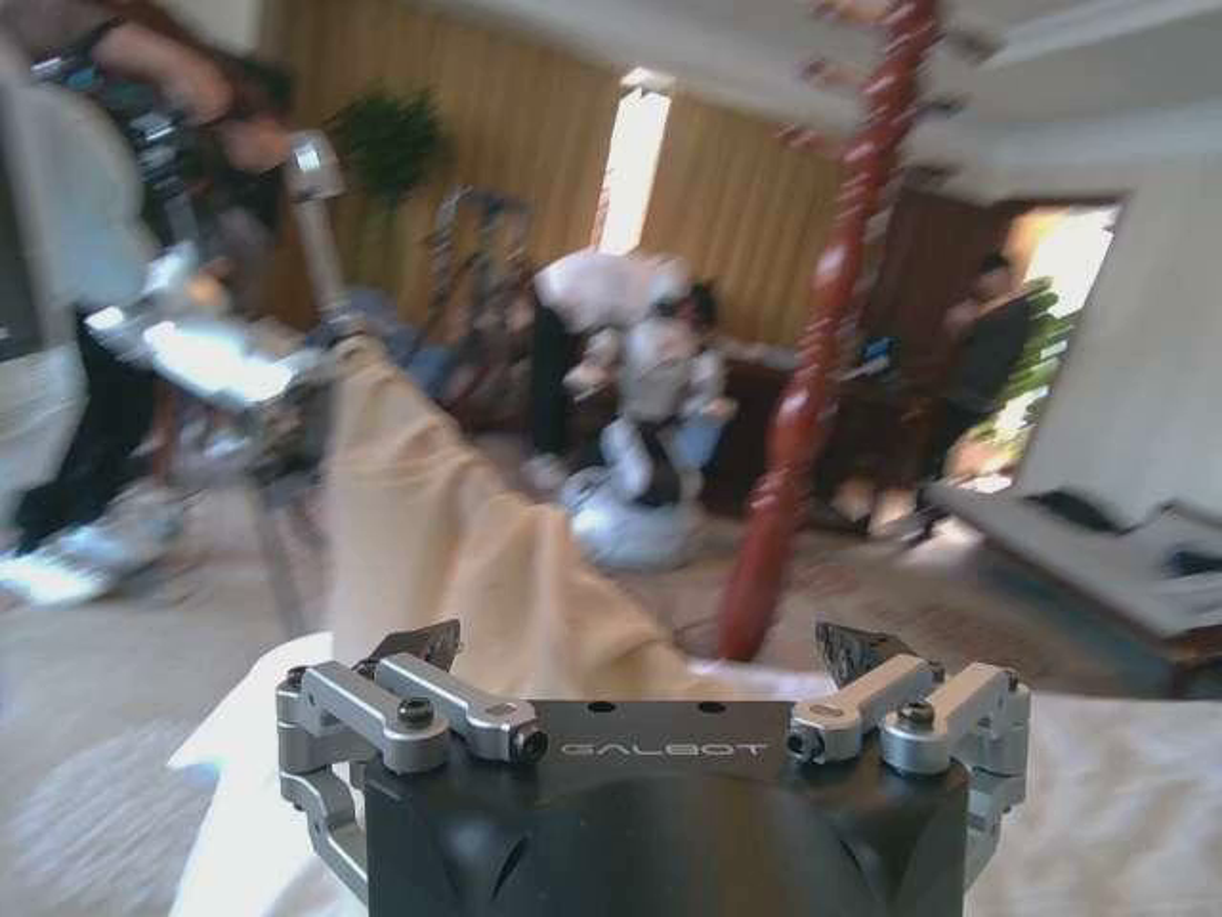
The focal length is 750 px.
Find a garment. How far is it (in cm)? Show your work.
Pixel: (592, 287)
Endpoints: (609, 255), (618, 325)
Size in pixels = √((618 − 609)² + (325 − 255)²) = 71 px
True size ≈ 30.3 cm
Depth = focal length × true size / size in pixels = 750 × 30.3 / 71 = 320.1 cm
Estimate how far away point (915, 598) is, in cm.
330.1
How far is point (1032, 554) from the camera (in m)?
3.349
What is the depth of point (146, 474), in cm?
266.0
